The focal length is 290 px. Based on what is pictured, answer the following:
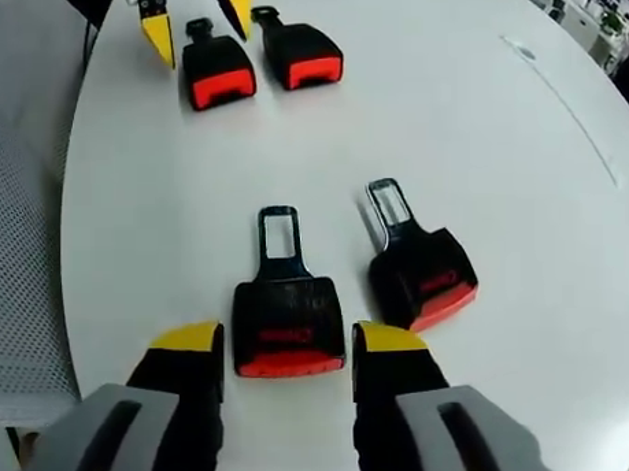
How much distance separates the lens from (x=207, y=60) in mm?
171

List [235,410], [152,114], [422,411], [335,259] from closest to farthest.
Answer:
[422,411] < [235,410] < [335,259] < [152,114]

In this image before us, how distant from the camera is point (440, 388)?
68 millimetres

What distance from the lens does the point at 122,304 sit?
130mm

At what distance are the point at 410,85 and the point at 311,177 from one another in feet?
0.46

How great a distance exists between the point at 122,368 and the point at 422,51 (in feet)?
1.24

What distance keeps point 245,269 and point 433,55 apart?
0.29 m

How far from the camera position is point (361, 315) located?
0.482 ft

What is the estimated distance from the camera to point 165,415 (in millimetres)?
54

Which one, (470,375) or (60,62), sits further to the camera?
(60,62)

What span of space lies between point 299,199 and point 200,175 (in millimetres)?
63

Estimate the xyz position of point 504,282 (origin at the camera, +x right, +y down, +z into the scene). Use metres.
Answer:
(0.129, 0.035, 0.164)

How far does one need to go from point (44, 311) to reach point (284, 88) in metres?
0.24

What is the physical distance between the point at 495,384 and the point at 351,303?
113 mm

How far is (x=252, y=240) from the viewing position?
155mm

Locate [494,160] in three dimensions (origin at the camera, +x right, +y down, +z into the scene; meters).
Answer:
(0.153, -0.057, 0.204)

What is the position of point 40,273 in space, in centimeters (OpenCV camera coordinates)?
(-18.4, 3.3, 13.2)

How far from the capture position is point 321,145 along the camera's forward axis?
18.5 cm

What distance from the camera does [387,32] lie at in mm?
265

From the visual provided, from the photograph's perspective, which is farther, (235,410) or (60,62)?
(60,62)

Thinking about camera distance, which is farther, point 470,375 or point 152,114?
point 152,114

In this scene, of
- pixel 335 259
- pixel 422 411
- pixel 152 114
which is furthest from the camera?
pixel 152 114

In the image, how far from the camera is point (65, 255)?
0.437 feet
